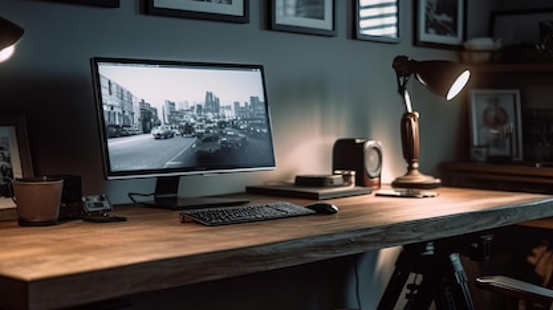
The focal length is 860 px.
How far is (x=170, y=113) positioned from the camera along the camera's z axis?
2680 mm

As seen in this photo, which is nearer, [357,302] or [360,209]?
[360,209]

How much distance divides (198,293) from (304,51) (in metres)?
1.04

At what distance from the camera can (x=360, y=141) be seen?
10.9 ft

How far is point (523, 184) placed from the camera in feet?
12.5

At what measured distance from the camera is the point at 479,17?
4.23m

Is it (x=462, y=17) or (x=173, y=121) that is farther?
(x=462, y=17)

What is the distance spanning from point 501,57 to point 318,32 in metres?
1.13

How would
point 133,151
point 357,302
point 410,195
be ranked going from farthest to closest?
point 357,302
point 410,195
point 133,151

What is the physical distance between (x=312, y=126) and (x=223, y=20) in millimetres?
604

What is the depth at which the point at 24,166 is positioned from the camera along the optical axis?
2476mm

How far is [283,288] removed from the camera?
334 cm

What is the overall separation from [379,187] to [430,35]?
3.15 ft

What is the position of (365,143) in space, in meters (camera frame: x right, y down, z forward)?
(0.34, -0.04, 3.29)

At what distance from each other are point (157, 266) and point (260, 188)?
1345mm

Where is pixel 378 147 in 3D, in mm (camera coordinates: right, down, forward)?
(397, -29, 3351)

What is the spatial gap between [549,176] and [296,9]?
4.35 ft

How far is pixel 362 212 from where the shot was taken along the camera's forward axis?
261 cm

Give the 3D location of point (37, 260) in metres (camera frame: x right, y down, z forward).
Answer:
(-0.48, 0.21, 1.76)

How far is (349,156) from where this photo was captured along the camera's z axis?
10.9ft

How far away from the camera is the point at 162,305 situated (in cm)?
294

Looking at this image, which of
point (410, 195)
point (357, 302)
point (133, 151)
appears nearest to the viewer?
point (133, 151)

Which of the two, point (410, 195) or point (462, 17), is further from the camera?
point (462, 17)
